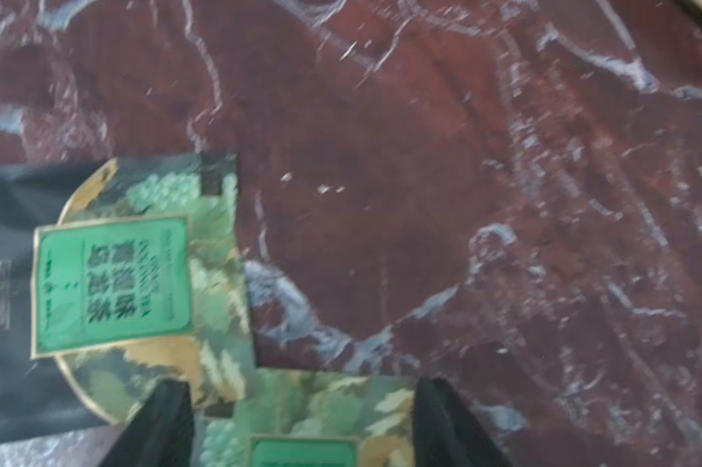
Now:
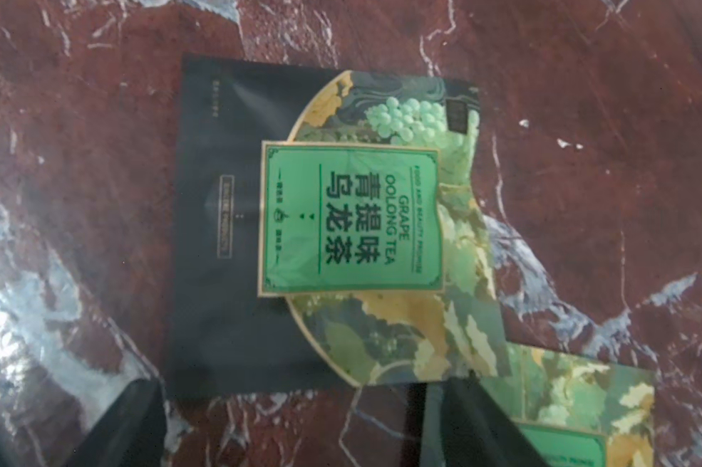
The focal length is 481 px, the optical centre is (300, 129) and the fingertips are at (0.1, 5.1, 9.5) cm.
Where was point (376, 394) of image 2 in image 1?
[142, 428]
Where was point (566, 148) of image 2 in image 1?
[327, 193]
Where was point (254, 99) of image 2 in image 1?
[27, 195]
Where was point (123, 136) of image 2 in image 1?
out of view
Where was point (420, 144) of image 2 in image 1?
[173, 211]
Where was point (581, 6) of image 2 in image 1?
[341, 69]
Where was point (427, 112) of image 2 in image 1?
[182, 183]
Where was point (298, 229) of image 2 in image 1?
[64, 297]
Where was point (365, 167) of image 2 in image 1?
[121, 237]
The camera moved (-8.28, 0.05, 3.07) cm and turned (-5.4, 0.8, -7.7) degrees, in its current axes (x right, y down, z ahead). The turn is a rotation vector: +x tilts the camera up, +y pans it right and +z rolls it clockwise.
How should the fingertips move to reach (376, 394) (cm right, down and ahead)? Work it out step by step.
Match in image 1: (142, 428)
Lens distortion: small
With the camera's turn undone = (142, 428) rotated by (5.4, -0.8, 7.7) degrees = (109, 347)
Disparity in x = 109 - 376 = -267 px
Pixels from centre = 109 - 300 = -191 px
Depth = (focal length · move right - pixels from centre · move ahead) / disparity = (481 · (-8.28) - (-191) · 3.07) / (-267) = (-3982.68 - (-586.37)) / (-267) = -3396.31 / (-267) = 12.7 cm
Right of the camera ≈ 2.0 cm
Down from the camera ≈ 6.5 cm
Offset = (right, down, depth) - fingertips = (2.0, 6.5, 12.7) - (0.1, 5.1, 9.5) = (1.9, 1.4, 3.2) cm
If I closed now, would that point be between the fingertips? no
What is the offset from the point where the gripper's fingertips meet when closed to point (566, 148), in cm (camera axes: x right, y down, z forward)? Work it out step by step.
Match in image 1: (327, 193)
Lens distortion: small
With the camera's turn undone = (327, 193) rotated by (5.4, -0.8, 7.7) degrees = (314, 150)
Disparity in x = 314 - 566 = -252 px
Pixels from centre = 314 - 300 = 14 px
Depth = (focal length · move right - pixels from centre · move ahead) / disparity = (481 · (-8.28) - 14 · 3.07) / (-252) = (-3982.68 - 42.98) / (-252) = -4025.66 / (-252) = 16.0 cm
Right of the camera = (x - centre x) · depth / focal length = (566 - 300) · 16.0 / 481 = 8.8 cm
Down from the camera = (y - centre y) · depth / focal length = (148 - 129) · 16.0 / 481 = 0.6 cm
Offset = (right, down, depth) - fingertips = (8.8, 0.6, 16.0) - (0.1, 5.1, 9.5) = (8.7, -4.5, 6.5) cm
If I closed now, would that point be between the fingertips? no
